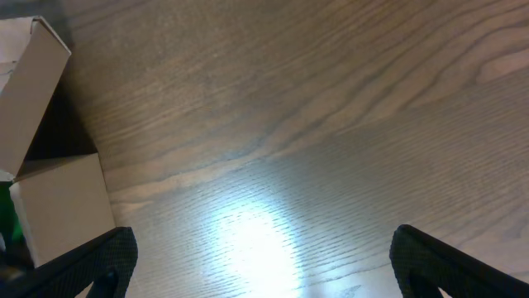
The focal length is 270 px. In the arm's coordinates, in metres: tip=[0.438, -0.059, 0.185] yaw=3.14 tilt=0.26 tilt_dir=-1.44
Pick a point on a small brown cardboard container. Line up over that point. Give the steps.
Small brown cardboard container: pixel (59, 198)
Spot straight below the gripper: (269, 150)
Offset right in the picture ≈ -0.183 m
Offset up in the picture ≈ -0.032 m
Picture right, in the arm's axes = (cos(yaw), sin(yaw)) = (cos(3.14), sin(3.14)) = (-1.000, 0.002)
Picture up, in the arm's axes = (-sin(yaw), cos(yaw)) = (-0.002, -1.000)
Move = offset right × picture right + offset up × picture up = -0.183 × (-1.000, 0.002) + (-0.032) × (-0.002, -1.000) = (0.183, 0.032) m
New position = tip + move = (0.438, -0.059) + (0.183, 0.032) = (0.621, -0.027) m
Distance to move = √(0.183² + 0.032²) = 0.186 m
Lined up to begin with (within 0.02 m)? 0.186 ≥ 0.02, so no
